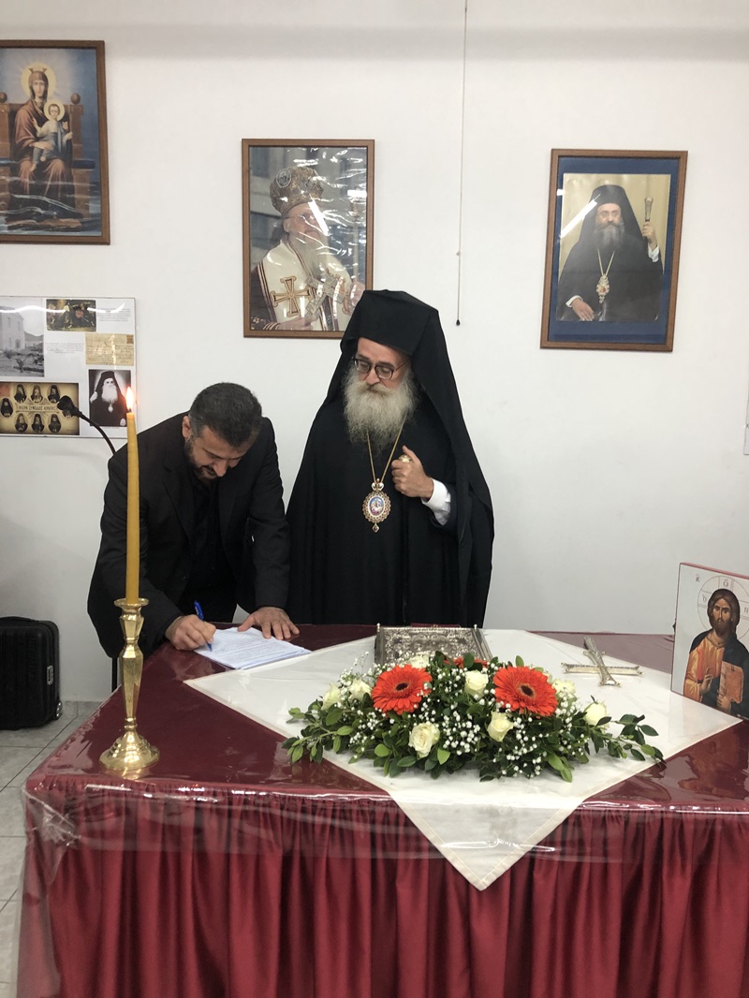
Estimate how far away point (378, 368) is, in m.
2.36
